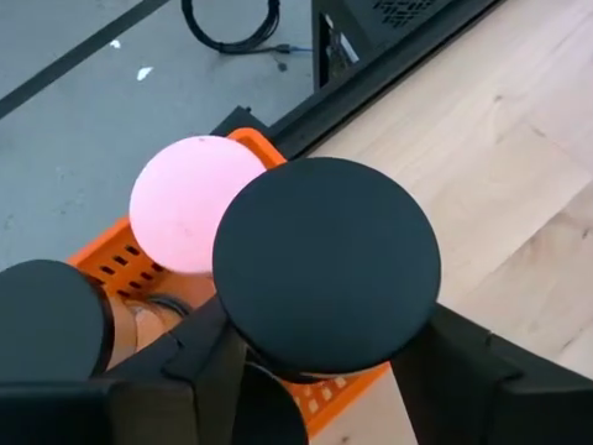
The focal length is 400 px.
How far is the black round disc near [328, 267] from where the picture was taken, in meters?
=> 0.077 meters
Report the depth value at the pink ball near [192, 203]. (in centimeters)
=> 11.4 centimeters
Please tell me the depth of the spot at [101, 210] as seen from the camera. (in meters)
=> 1.157 meters
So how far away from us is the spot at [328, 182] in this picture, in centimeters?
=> 8.4 centimeters
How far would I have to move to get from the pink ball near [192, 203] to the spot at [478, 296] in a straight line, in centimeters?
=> 15.5 centimeters
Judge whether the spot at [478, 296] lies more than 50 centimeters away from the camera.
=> no
